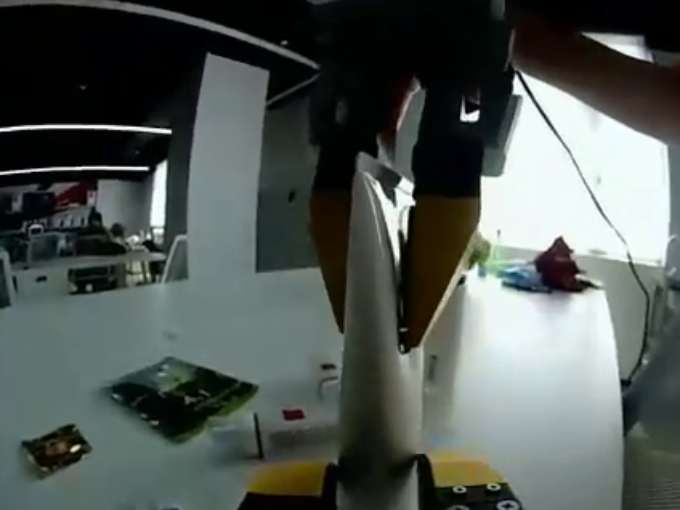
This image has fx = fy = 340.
The point at column 283, row 259 or the point at column 157, row 489, farther from camera?
=> The point at column 283, row 259.
am i right that the point at column 650, row 252 is further from camera than the point at column 469, row 344
=> Yes.
Is the point at column 252, row 209 or the point at column 467, row 71 the nearer one?
=> The point at column 467, row 71.
Work out how far the point at column 157, row 489 is from the point at column 650, row 252.
=> About 2.70 m.
how far is the point at column 252, row 209 from the point at column 283, row 259 in real life
=> About 0.82 m.
